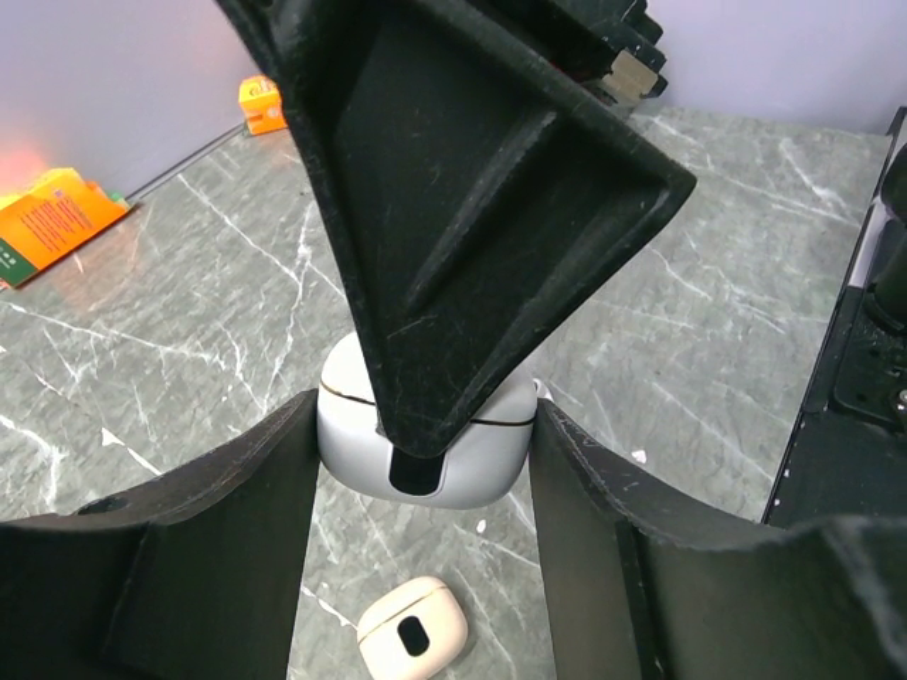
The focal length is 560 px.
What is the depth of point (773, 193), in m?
0.488
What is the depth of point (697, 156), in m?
0.541
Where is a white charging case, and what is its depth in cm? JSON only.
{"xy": [479, 466], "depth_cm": 13.0}
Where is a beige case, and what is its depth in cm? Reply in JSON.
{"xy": [423, 598], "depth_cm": 28.5}
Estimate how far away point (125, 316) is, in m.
0.515
